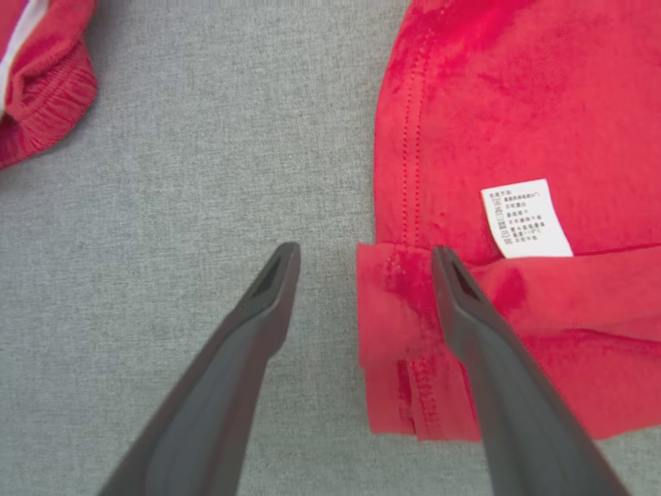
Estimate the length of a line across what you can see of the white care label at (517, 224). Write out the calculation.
True size ~ 2.5 cm
Endpoints: (492, 231), (556, 215)
Size in pixels = sqrt((556 - 492)**2 + (231 - 215)**2) = 66 px
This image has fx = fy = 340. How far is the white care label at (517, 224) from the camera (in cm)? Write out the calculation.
Distance from the camera = focal length * true size / size in pixels = 340 * 2.5 / 66 = 12.9 cm
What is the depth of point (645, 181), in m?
0.13
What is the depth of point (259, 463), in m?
0.14
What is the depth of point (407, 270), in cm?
12.4
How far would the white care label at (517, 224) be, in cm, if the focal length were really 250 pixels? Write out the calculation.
Distance from the camera = focal length * true size / size in pixels = 250 * 2.5 / 66 = 9.5 cm
